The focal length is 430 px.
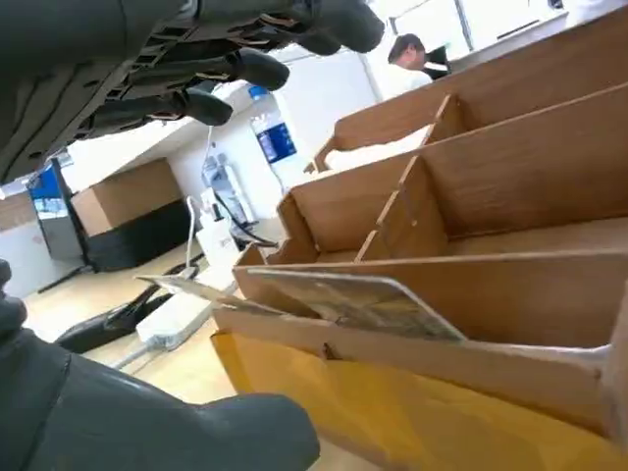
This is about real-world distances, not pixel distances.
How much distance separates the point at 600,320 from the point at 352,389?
0.09 meters

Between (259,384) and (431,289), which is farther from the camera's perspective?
(259,384)

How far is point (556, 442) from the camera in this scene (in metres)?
0.11

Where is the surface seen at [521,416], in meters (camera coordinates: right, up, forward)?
(0.055, -0.049, 0.117)

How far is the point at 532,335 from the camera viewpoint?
0.15 meters

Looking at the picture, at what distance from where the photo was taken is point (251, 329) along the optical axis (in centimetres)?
21.6

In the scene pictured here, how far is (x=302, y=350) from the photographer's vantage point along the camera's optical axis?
190 mm

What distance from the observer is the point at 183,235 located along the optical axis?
3.847 feet

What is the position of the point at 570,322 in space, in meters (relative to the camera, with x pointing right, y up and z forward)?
(0.078, -0.027, 0.135)

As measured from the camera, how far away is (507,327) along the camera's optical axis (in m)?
0.15

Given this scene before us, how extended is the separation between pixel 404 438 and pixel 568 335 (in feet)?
0.22

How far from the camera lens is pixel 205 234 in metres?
0.51

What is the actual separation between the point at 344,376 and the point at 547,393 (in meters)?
0.08

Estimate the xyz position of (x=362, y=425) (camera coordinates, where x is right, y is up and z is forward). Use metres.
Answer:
(0.020, -0.079, 0.178)

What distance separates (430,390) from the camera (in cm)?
13.9

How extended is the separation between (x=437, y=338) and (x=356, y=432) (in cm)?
7.6

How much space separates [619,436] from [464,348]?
37mm

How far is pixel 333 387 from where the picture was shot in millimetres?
182

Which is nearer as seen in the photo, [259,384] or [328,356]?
[328,356]

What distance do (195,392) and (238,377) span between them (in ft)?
0.18
